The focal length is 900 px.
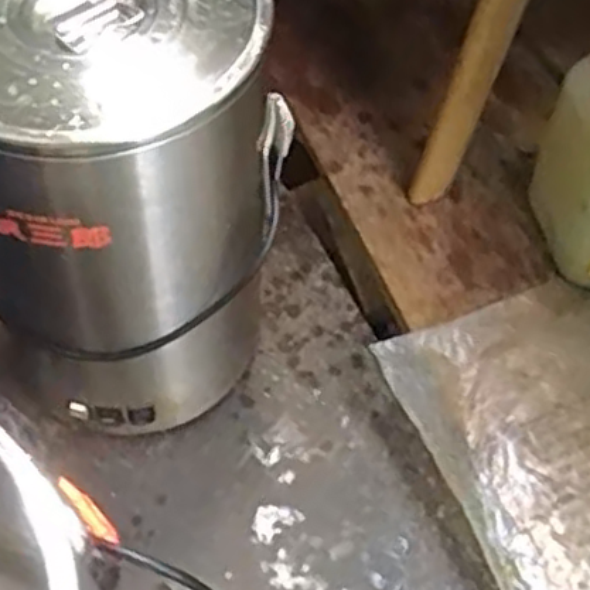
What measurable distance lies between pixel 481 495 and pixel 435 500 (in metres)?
0.11

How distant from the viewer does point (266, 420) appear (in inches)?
45.27

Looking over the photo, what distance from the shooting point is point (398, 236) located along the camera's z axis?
1.18 metres

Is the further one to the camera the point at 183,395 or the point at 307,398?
the point at 307,398

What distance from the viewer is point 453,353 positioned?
109.9 centimetres

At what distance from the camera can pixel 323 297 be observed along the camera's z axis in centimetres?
126.2

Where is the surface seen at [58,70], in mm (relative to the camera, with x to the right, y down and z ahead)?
(-192, -183, 717)

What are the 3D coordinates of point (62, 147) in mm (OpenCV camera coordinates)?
(-183, -116, 696)

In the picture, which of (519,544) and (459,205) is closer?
(519,544)

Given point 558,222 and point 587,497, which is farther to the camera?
point 558,222

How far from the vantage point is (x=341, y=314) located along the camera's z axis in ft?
4.11

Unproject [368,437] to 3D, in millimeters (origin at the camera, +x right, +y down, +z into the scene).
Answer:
(93, 181, 1151)

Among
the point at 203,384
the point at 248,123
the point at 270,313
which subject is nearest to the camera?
the point at 248,123

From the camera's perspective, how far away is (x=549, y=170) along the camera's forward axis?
1.11 m

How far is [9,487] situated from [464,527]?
690 millimetres

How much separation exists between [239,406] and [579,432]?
411 mm

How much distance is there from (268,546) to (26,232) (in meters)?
0.50

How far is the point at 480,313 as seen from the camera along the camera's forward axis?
1128 millimetres

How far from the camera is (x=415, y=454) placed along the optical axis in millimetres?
1135

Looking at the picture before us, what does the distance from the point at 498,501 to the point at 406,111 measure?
0.56 m

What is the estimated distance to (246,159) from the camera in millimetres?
853

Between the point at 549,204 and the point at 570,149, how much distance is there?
0.10m

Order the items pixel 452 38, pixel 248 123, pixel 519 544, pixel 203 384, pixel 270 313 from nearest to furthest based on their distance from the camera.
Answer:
pixel 248 123, pixel 519 544, pixel 203 384, pixel 270 313, pixel 452 38
